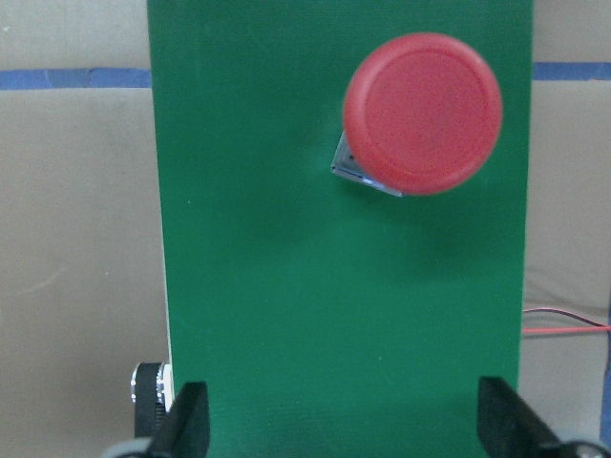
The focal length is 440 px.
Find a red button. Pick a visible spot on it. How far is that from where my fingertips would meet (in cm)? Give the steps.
Where the fingertips would meet: at (340, 388), depth ≈ 16.0 cm
Red button: at (423, 105), depth ≈ 12.3 cm
Ahead = object depth - fingertip depth = 12.3 - 16.0 = -3.7 cm
Right of the fingertips ≈ 2.0 cm
Down from the fingertips ≈ -9.2 cm
Straight-line distance = √(ahead² + right² + down²) = √((-3.7)² + 2.0² + (-9.2)²) = 10.1 cm
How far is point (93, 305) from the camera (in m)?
0.254
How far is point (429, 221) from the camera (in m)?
0.183
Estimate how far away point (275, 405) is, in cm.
19.0
